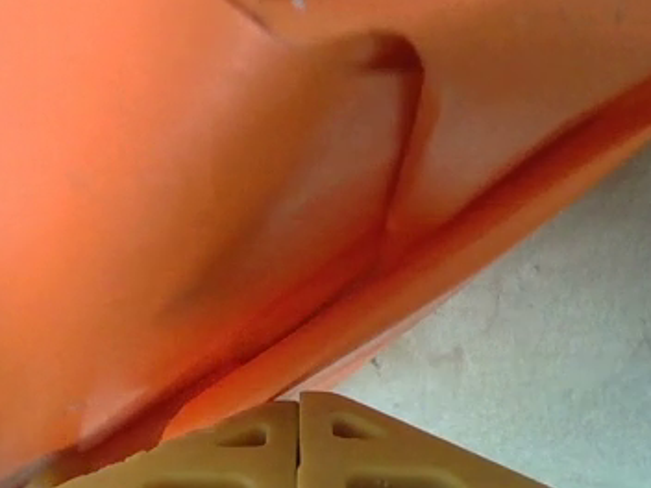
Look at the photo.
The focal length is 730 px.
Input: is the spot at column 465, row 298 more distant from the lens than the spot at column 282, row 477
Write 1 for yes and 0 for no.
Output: 1
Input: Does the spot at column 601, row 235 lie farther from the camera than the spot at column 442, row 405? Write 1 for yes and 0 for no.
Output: 0
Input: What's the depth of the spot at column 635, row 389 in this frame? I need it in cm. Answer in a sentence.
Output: The depth of the spot at column 635, row 389 is 11.0 cm.
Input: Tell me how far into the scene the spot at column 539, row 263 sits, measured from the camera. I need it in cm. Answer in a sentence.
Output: The distance from the camera to the spot at column 539, row 263 is 11.6 cm.
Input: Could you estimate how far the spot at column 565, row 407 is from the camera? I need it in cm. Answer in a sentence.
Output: From the viewpoint of this photo, the spot at column 565, row 407 is 12.0 cm away.
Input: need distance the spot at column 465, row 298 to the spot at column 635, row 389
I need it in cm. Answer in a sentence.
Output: The spot at column 635, row 389 lies at a distance from the spot at column 465, row 298 of about 3.1 cm.
